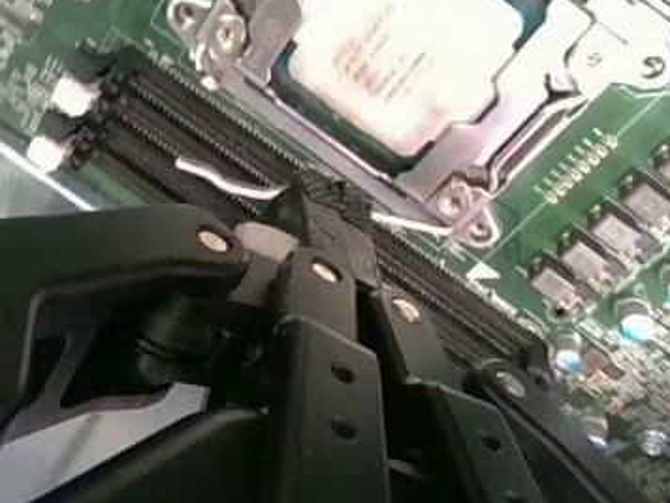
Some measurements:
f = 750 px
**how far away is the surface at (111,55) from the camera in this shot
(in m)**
0.184 m from the camera.

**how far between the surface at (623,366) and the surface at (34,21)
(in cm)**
I'd say 18.6 cm.

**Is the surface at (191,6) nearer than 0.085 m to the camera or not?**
no

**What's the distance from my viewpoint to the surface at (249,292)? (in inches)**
The camera is 4.4 in from the surface at (249,292).

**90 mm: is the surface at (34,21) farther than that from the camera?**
yes

